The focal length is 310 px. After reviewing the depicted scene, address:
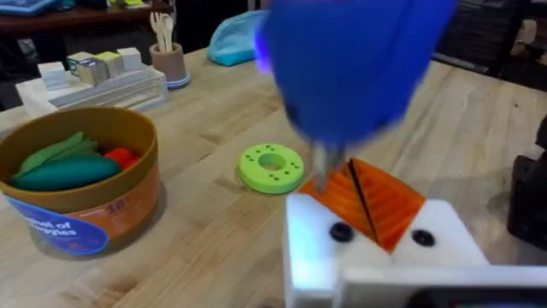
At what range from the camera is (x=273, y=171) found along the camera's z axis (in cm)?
40.6

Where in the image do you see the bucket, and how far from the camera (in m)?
(94,213), 0.266 m

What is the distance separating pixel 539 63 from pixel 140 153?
2.462 meters

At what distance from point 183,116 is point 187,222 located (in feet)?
0.757

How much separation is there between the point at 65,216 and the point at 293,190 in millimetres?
250

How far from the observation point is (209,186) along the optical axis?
0.400 meters

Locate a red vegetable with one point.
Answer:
(122,157)

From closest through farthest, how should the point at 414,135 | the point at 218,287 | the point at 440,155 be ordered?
the point at 218,287, the point at 440,155, the point at 414,135

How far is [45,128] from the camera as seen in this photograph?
32.2 centimetres

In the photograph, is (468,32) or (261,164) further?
(468,32)

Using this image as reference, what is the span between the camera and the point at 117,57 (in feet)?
1.636

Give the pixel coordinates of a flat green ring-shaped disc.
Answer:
[273, 168]

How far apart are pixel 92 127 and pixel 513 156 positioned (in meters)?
0.633

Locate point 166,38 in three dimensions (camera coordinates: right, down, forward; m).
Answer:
(-0.198, -0.225, 0.589)

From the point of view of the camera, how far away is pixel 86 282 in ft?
0.941

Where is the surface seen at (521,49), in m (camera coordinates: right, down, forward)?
(1.550, -0.667, 1.924)

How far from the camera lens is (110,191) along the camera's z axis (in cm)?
26.3

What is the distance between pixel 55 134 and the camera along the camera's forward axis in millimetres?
331

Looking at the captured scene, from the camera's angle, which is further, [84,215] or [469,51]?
[469,51]

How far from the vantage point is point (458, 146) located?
1.743 feet
